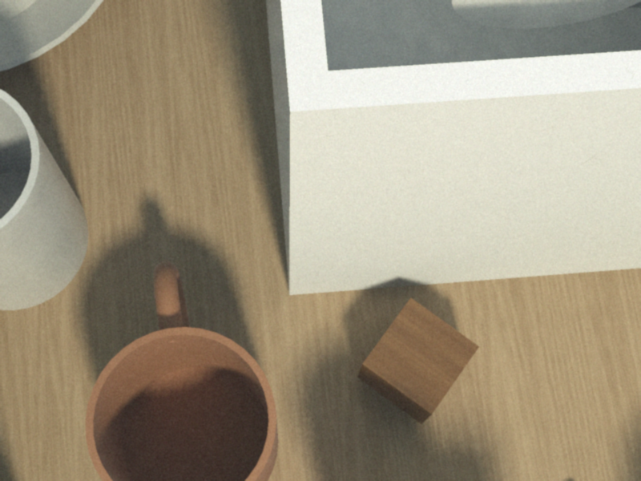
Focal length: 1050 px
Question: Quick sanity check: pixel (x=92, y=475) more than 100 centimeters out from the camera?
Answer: no

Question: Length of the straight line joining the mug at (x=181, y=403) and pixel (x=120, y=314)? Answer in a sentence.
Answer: Pixel (x=120, y=314) lies at a distance from the mug at (x=181, y=403) of about 5.3 centimeters.

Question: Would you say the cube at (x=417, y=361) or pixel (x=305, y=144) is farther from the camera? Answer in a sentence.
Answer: Of the cube at (x=417, y=361) and pixel (x=305, y=144), the one farther from the camera is the cube at (x=417, y=361).

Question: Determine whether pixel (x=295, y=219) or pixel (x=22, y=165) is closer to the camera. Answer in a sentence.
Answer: Between pixel (x=295, y=219) and pixel (x=22, y=165), the one that comes first in depth is pixel (x=295, y=219).

